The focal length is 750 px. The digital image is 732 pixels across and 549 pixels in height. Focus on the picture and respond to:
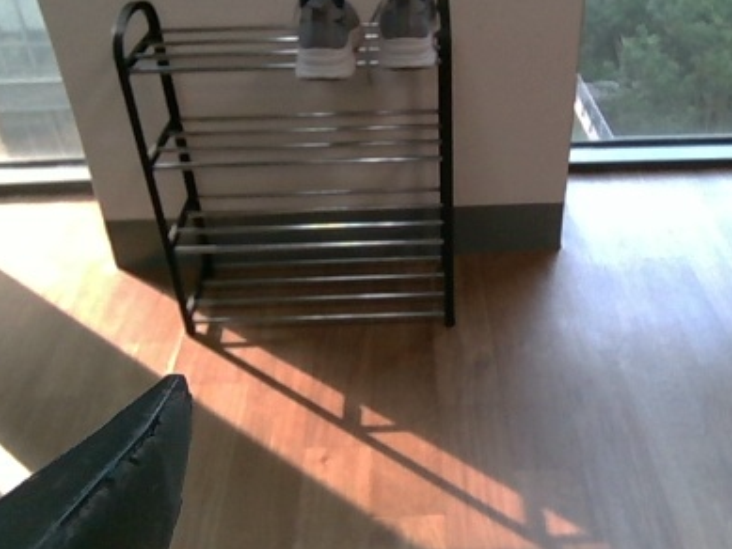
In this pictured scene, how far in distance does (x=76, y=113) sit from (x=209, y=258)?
0.34 meters

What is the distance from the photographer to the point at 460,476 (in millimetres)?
980

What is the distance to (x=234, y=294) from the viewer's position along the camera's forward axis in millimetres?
1337

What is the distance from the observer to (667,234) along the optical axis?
138.7 centimetres

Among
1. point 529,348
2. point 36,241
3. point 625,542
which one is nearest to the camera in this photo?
point 625,542

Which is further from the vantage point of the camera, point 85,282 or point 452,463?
point 85,282

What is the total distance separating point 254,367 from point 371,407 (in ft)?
0.67

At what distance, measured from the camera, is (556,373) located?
1.11m

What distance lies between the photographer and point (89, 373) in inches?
47.26

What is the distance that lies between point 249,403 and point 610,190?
0.88 m

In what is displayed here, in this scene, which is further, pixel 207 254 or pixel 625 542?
pixel 207 254

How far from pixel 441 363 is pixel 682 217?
63.7cm

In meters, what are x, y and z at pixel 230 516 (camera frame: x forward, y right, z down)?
(0.964, -0.165, 0.299)

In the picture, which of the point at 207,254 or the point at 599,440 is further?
the point at 207,254

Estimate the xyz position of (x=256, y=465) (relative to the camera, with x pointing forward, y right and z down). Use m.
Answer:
(1.024, -0.141, 0.252)

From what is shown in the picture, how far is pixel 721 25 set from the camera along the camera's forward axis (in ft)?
4.96

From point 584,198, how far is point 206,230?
75.3 centimetres

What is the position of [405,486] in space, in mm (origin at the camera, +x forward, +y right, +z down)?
(975, 53, 271)

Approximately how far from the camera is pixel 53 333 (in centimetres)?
128.9

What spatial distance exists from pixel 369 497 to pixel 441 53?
2.000 feet

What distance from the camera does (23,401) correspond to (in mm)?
1164

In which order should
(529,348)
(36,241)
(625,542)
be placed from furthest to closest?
1. (36,241)
2. (529,348)
3. (625,542)

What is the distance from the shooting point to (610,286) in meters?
1.27
